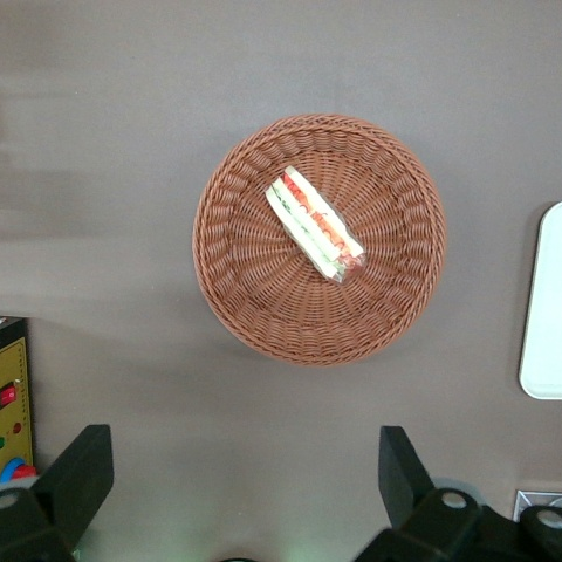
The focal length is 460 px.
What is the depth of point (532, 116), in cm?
54.6
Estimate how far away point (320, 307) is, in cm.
58.5
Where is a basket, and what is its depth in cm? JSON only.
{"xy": [258, 305], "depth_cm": 58.3}
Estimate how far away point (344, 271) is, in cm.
45.8
